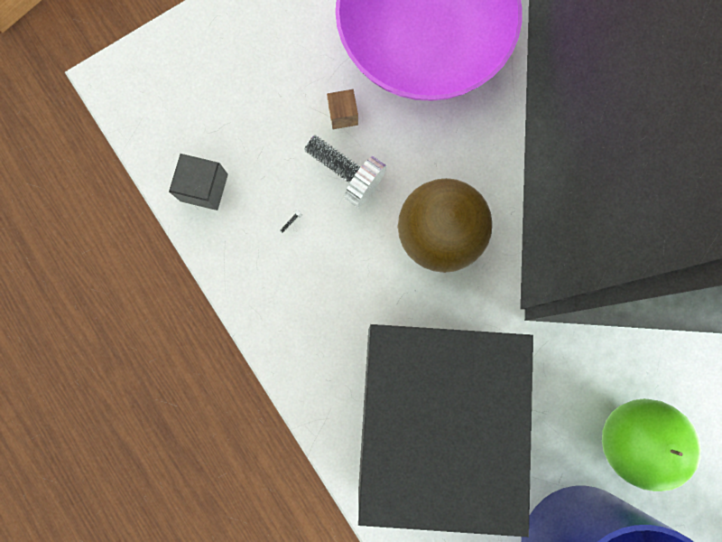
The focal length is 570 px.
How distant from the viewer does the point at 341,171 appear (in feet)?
1.38

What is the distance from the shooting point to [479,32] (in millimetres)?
453

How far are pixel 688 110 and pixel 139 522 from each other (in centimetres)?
135.3

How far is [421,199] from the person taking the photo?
38.3 centimetres

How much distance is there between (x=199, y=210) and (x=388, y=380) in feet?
0.68

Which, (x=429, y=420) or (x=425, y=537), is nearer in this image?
(x=429, y=420)

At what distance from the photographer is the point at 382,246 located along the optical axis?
0.44 meters

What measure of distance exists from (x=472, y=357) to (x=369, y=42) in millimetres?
264

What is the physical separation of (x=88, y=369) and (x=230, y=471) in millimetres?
401

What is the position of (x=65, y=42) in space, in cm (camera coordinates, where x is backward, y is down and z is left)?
(-140.9, -56.4, 73.1)

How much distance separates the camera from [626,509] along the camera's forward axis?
354mm

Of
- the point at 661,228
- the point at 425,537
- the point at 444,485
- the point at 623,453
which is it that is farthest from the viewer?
the point at 425,537

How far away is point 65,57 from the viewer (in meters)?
1.40

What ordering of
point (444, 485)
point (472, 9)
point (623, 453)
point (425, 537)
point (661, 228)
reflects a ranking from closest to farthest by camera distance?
point (661, 228) → point (444, 485) → point (623, 453) → point (425, 537) → point (472, 9)

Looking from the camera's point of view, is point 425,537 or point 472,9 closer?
point 425,537

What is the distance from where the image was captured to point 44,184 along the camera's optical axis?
53.51 inches

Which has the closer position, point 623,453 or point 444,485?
point 444,485

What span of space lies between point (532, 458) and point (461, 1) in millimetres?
359

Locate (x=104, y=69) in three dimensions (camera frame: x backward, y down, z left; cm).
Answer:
(-45.7, -16.2, 20.6)

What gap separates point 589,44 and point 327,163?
0.19 metres

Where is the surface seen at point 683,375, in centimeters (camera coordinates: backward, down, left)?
(-42.5, 7.8, -24.1)

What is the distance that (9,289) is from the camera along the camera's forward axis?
1.32 metres

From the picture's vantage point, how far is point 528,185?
432mm
